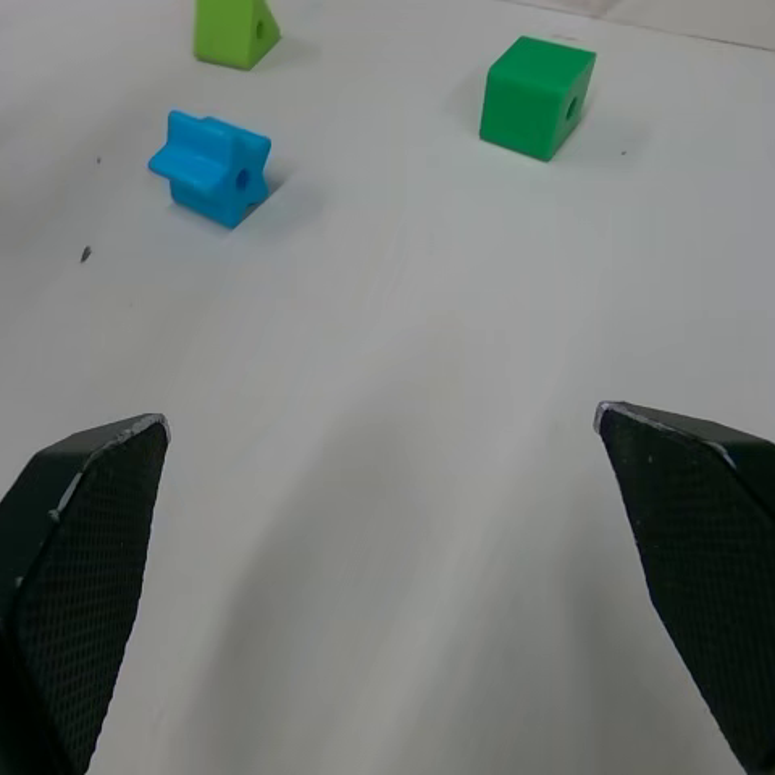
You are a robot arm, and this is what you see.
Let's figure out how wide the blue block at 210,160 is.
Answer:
I'd estimate 3.6 cm.
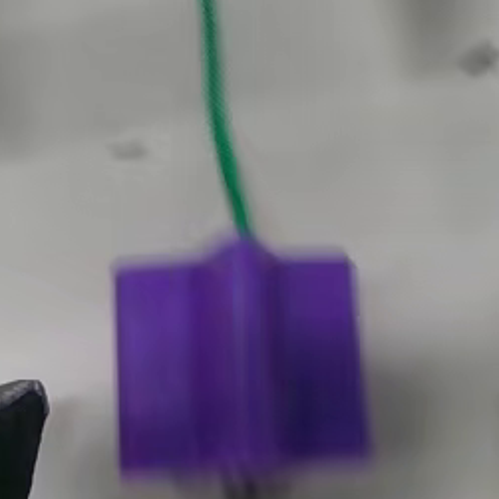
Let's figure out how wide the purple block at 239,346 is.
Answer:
I'd estimate 3.1 cm.
